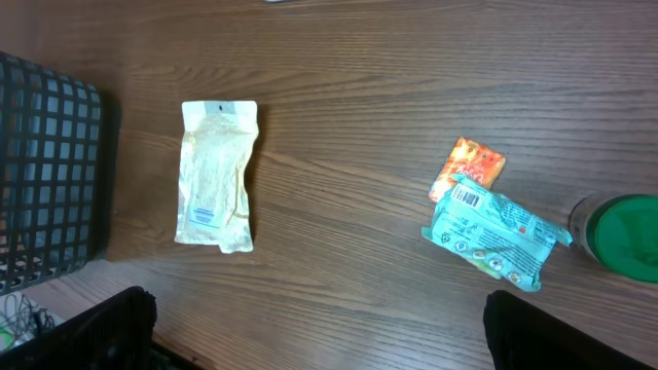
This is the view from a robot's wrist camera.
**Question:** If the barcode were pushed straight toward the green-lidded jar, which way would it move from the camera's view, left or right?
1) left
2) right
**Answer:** 2

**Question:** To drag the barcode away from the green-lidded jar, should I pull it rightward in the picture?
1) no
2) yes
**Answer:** 1

